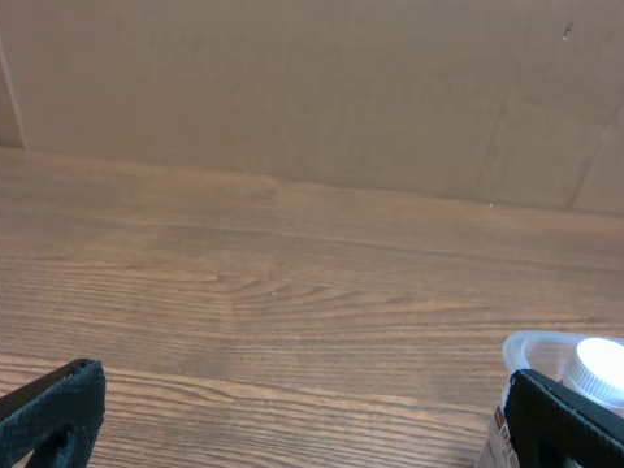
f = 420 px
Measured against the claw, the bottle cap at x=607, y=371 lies right.
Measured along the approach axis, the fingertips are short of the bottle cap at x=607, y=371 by 6.8 cm.
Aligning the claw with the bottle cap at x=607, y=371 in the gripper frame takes 13.3 cm to the right and 6.1 cm down.
